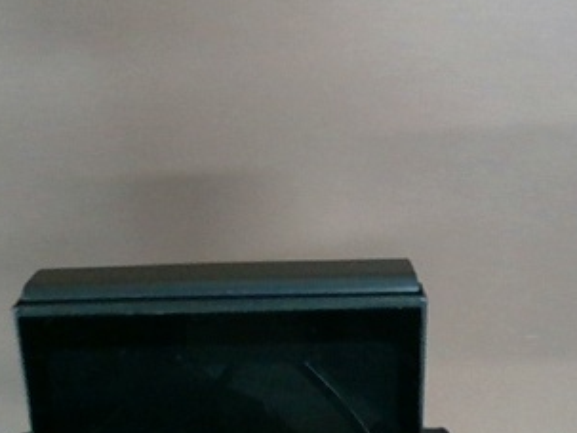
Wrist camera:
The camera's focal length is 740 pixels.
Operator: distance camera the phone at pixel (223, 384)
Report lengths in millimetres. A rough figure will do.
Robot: About 133 millimetres from the camera.
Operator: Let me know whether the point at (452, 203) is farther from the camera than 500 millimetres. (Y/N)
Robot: N.
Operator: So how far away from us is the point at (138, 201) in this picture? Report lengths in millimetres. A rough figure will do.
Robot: About 237 millimetres from the camera.
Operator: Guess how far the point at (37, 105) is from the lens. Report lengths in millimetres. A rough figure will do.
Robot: About 224 millimetres from the camera.
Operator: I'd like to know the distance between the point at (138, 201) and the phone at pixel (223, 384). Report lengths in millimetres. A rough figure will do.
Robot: 116 millimetres or so.
